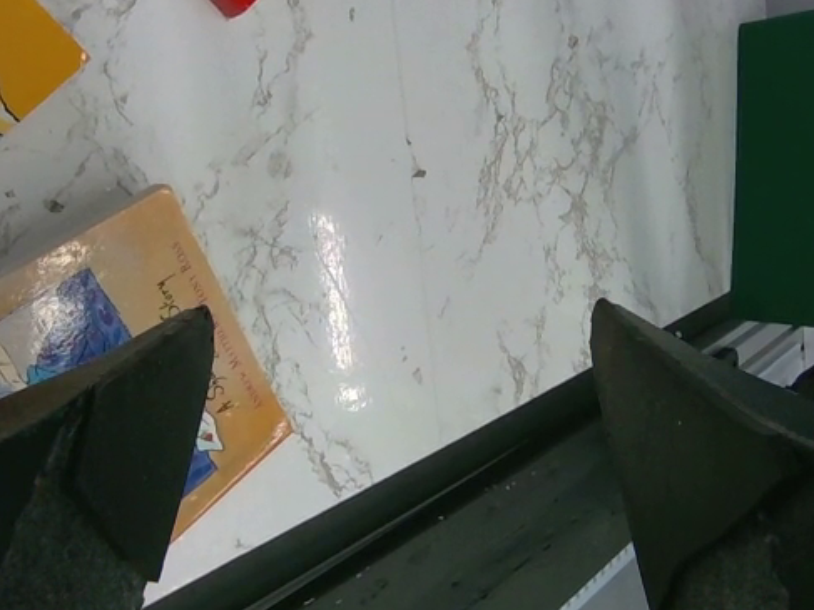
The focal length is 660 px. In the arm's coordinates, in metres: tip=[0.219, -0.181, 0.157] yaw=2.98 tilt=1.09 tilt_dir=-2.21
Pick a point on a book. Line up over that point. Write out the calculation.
Book: at (132, 271)
Spot straight below the gripper: (175, 296)
Error right in the image ~ -0.016 m
Error up in the image ~ 0.010 m
Image right, in the arm's axes = (cos(yaw), sin(yaw)) = (cos(2.98), sin(2.98)) = (-0.987, 0.161)
Image up, in the arm's axes = (-sin(yaw), cos(yaw)) = (-0.161, -0.987)
Move = error right * image right + error up * image up = -0.016 * (-0.987, 0.161) + 0.010 * (-0.161, -0.987) = (0.014, -0.012) m
Target = tip + move = (0.219, -0.181) + (0.014, -0.012) = (0.233, -0.193) m
Distance to move = sqrt(0.014**2 + (-0.012)**2) = 0.018 m
Lined up already (within 0.02 m)? 0.018 < 0.02, so yes
